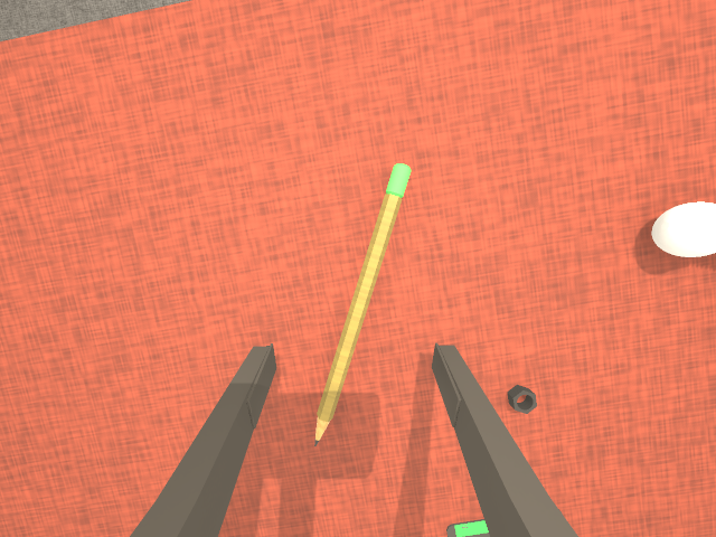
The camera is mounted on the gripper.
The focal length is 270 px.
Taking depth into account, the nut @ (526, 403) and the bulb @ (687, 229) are 89mm apart.
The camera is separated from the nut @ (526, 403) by 119mm.
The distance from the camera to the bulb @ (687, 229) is 97mm.
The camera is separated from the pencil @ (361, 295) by 111mm.
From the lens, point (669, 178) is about 111mm away.
